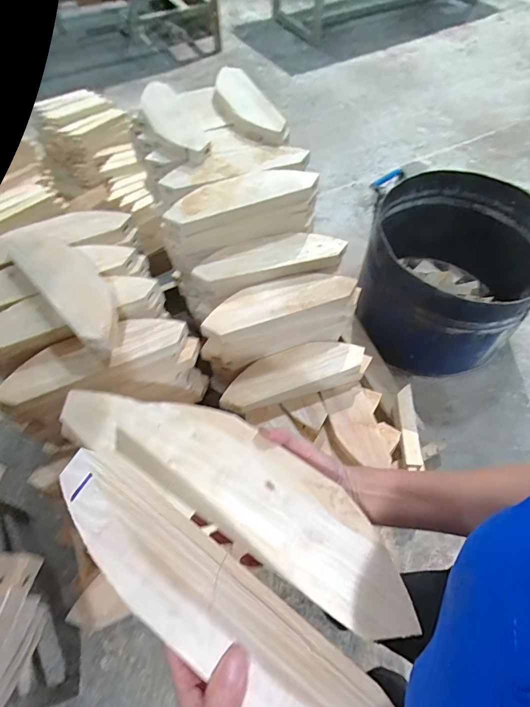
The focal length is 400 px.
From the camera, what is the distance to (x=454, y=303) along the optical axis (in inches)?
43.33

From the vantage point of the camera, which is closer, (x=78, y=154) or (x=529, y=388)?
(x=529, y=388)

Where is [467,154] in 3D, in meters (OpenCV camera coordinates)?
(1.143, -1.124, 2.269)

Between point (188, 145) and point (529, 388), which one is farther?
point (529, 388)

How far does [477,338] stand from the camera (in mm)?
1181

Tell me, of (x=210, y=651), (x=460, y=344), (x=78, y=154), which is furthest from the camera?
(x=78, y=154)

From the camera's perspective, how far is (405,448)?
1125mm

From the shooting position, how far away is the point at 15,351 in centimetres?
68.6

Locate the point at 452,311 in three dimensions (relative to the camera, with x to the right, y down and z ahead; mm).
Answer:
(523, -118, 1120)

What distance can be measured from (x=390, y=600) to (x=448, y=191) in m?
1.39

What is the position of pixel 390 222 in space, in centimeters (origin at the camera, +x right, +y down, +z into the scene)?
(47.8, -50.1, 153.3)

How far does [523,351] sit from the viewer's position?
1.44 meters

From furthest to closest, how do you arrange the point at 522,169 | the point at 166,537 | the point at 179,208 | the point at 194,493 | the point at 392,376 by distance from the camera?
the point at 522,169 → the point at 392,376 → the point at 179,208 → the point at 194,493 → the point at 166,537

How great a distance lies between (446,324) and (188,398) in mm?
772

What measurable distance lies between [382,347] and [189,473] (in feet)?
3.62

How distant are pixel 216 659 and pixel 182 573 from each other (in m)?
0.06

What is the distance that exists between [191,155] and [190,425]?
0.65 meters

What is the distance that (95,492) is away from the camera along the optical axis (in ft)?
0.98

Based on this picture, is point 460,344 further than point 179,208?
Yes

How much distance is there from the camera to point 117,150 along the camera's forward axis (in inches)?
58.78

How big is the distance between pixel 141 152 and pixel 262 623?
99.7 centimetres

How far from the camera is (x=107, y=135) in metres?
1.60

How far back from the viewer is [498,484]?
361 millimetres
